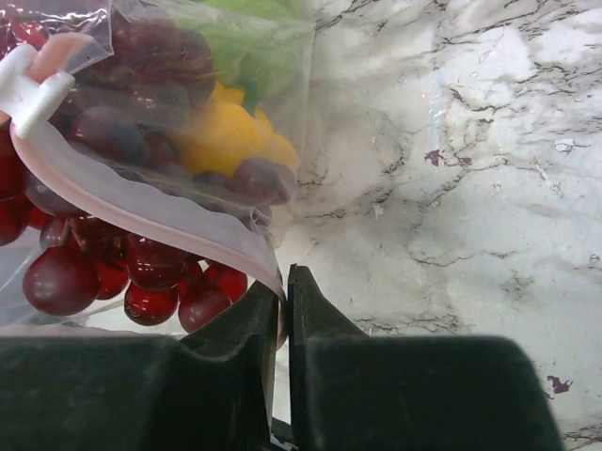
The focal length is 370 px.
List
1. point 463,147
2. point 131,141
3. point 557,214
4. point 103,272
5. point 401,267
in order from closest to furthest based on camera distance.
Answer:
point 131,141 < point 103,272 < point 557,214 < point 463,147 < point 401,267

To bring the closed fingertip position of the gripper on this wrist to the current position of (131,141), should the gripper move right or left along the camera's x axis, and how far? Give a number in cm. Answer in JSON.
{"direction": "left", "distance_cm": 4.3}

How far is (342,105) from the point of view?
0.239m

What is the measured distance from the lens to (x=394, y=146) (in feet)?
0.732

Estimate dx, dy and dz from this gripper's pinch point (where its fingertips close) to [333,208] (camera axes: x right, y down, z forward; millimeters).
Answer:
(26, -33, 101)

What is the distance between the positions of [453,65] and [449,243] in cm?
9.9

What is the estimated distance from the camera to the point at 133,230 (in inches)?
3.61

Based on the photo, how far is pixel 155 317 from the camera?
13.8cm

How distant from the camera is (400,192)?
0.735 feet

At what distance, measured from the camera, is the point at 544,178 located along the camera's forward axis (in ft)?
0.600

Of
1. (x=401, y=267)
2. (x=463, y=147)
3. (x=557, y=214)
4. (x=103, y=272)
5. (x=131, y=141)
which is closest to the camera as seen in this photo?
(x=131, y=141)

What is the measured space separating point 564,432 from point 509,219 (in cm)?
18.8

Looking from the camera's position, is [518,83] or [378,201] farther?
[378,201]

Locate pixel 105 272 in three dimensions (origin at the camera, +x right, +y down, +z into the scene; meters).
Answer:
(-0.067, 0.015, 0.124)

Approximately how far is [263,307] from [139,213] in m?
0.040

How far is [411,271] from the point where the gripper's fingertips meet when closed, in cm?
10.5

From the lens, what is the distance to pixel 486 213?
199 millimetres

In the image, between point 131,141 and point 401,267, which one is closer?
point 131,141

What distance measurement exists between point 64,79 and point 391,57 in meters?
0.192

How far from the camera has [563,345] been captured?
0.185 meters

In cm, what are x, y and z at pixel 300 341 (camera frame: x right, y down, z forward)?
(-0.1, 2.3, 7.6)

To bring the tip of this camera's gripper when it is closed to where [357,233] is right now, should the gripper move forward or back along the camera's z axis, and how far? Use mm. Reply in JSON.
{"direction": "forward", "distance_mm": 93}

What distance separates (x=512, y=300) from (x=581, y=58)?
0.122m

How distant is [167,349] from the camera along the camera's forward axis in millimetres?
38

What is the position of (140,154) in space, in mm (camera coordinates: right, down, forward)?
(-47, -21, 105)

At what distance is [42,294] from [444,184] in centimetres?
19.3

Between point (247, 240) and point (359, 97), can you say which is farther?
point (359, 97)
